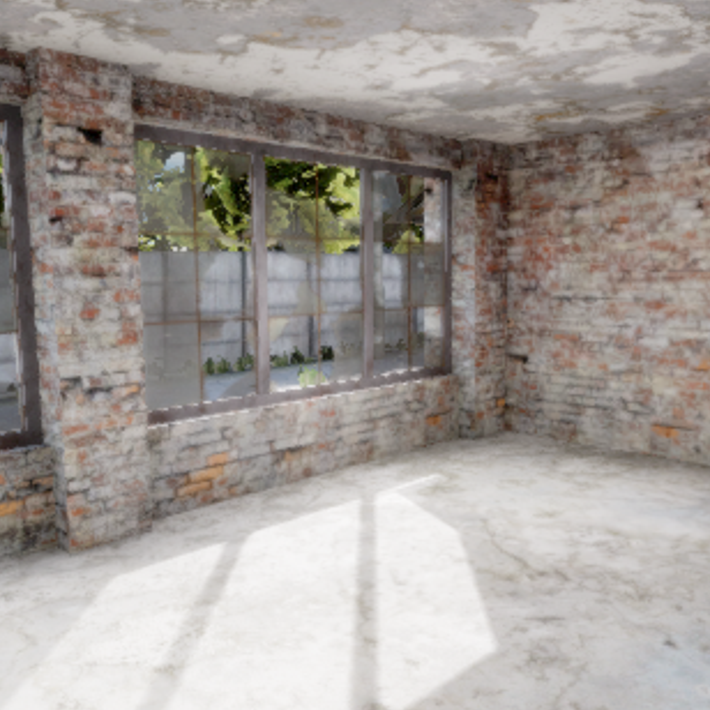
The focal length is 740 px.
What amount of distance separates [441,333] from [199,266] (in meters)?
15.8

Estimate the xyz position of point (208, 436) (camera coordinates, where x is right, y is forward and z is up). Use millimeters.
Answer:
(-1149, 5826, -649)

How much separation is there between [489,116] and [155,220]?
2259cm

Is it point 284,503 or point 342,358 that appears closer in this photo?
point 284,503

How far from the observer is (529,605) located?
13.2 feet

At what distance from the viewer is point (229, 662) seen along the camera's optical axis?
3.47 metres

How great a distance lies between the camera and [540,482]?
636 cm

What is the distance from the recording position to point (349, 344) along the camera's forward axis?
27.7 metres

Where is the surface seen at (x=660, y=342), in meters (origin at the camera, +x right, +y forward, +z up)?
(2.97, 7.10, 0.12)

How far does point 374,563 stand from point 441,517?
3.31 feet

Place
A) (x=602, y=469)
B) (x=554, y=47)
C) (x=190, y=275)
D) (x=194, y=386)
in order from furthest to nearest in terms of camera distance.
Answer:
(x=190, y=275)
(x=194, y=386)
(x=602, y=469)
(x=554, y=47)

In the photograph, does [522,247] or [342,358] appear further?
[342,358]

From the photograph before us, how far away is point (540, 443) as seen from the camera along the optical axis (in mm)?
7810

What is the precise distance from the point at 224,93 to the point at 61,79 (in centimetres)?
140

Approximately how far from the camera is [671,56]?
482cm

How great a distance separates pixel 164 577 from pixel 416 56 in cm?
364

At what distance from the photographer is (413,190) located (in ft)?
123

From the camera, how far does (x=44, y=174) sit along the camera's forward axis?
15.2 ft

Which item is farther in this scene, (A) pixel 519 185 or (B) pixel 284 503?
(A) pixel 519 185

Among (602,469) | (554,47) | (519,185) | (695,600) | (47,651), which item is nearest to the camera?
(47,651)

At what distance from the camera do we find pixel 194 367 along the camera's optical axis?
21717 mm

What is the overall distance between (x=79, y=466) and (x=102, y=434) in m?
0.25

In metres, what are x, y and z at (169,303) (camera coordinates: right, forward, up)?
(-5.49, 22.03, 1.53)
